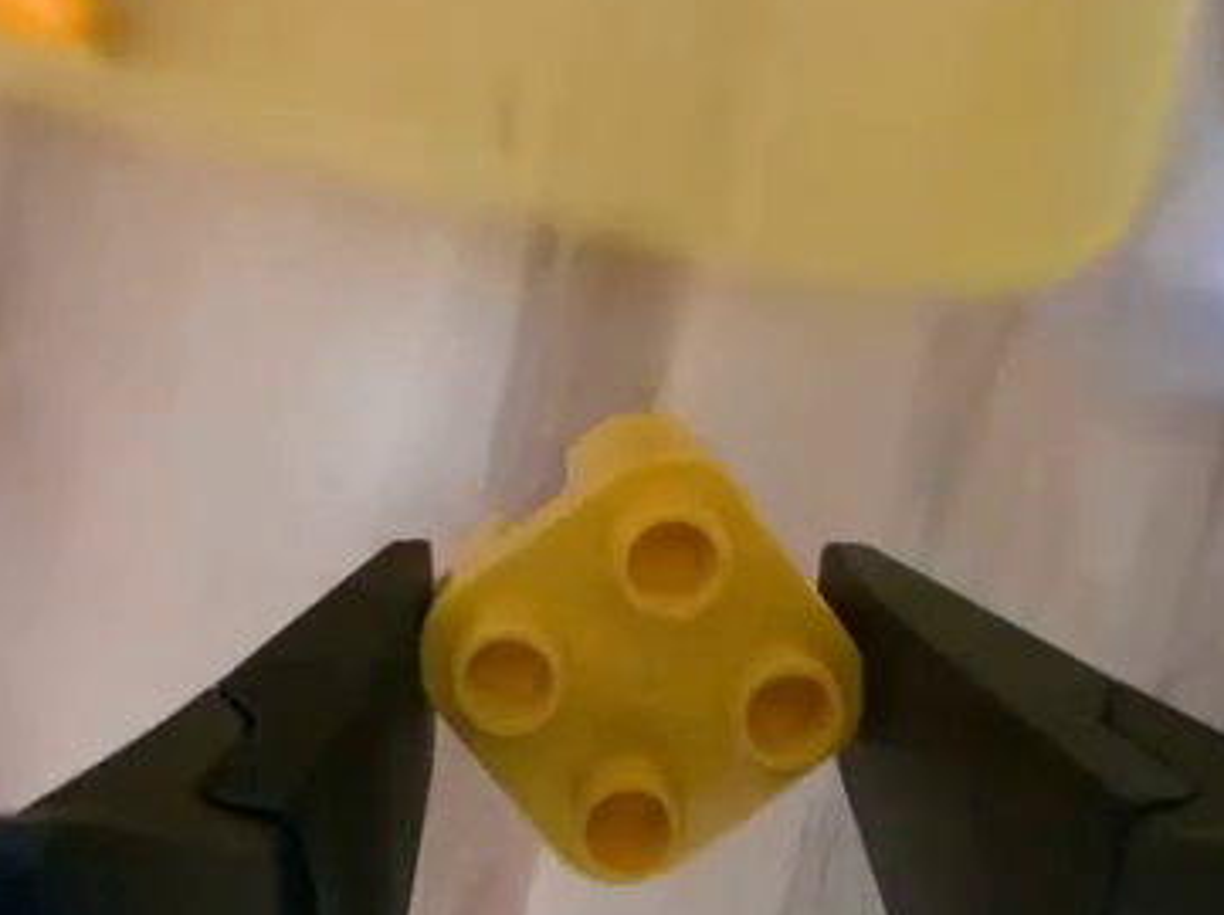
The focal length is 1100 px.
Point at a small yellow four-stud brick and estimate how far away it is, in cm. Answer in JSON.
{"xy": [632, 679], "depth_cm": 8.8}
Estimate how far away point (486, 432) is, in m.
0.20
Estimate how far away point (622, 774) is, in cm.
8.8
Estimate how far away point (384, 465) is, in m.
0.20
